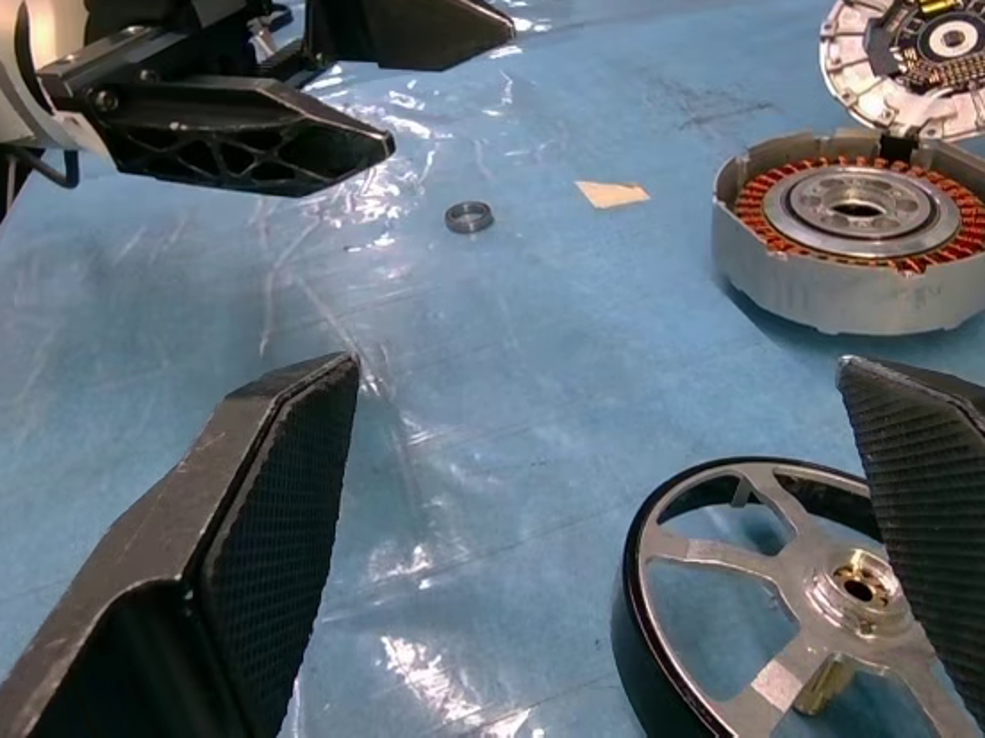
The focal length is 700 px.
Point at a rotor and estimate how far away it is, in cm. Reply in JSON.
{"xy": [796, 594], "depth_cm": 13.0}
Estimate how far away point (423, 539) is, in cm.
18.7
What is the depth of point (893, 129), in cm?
24.9
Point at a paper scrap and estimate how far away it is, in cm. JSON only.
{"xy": [614, 191], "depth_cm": 31.6}
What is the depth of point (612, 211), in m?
0.302
